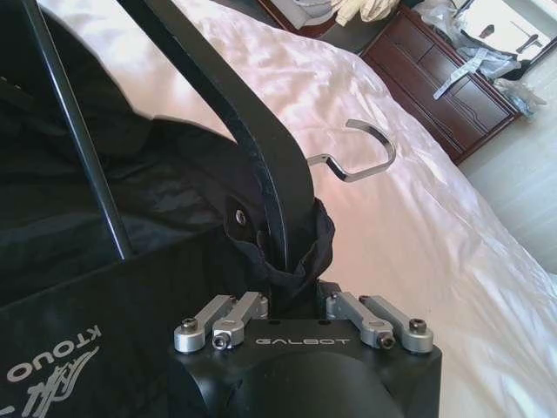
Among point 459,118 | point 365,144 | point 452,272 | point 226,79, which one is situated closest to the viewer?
point 226,79

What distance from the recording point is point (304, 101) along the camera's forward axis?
679 mm

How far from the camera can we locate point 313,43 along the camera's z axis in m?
1.07

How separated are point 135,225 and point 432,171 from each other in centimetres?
92.0

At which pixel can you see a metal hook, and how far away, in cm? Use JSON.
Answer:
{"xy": [391, 151], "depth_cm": 79.3}

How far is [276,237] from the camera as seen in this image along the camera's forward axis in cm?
20.2

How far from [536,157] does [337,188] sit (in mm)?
2863

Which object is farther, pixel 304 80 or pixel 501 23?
pixel 501 23

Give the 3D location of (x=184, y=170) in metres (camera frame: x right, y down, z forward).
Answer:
(-0.086, -0.039, 0.327)

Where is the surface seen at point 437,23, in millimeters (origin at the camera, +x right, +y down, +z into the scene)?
(1175, -1343, 2428)

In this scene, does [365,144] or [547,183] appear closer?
[365,144]

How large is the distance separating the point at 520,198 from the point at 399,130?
232.8cm

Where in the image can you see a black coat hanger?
(261, 149)

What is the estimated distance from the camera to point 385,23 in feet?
8.45

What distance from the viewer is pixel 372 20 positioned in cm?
244.4

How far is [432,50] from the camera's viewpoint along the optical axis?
244.3 centimetres

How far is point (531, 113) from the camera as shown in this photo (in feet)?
7.20

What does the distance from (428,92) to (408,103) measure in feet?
0.51

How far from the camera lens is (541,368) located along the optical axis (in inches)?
21.76
